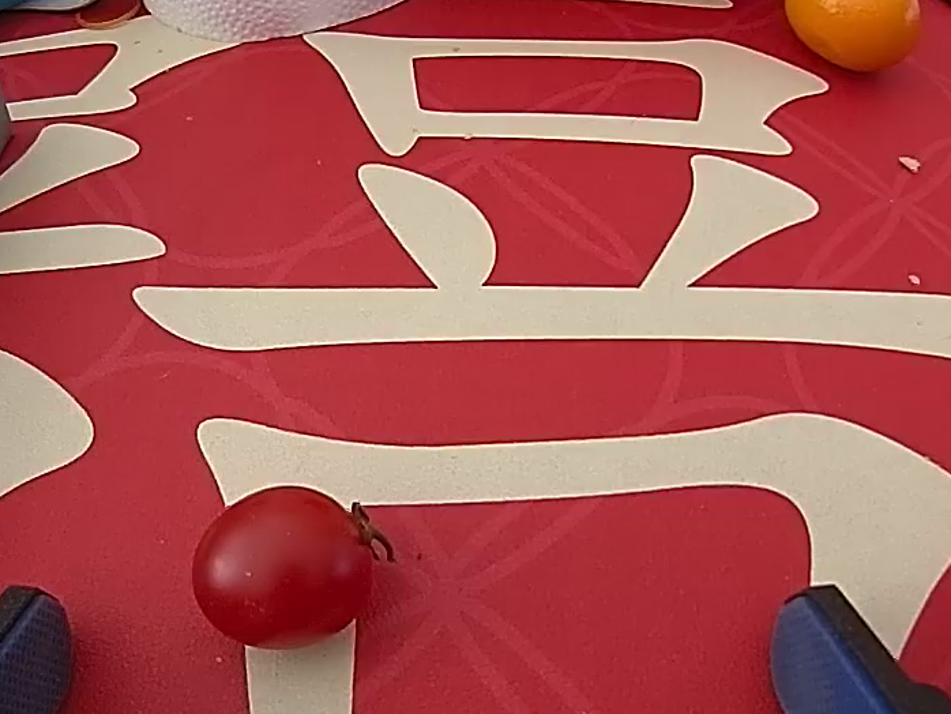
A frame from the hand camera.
Question: How wide is the small red tomato at (285, 559) where the fingers would close on it?
Answer: Approximately 2.3 centimetres.

Question: Need the farther of the orange at (852, 6) and the small red tomato at (285, 559) from the camera.
Answer: The orange.

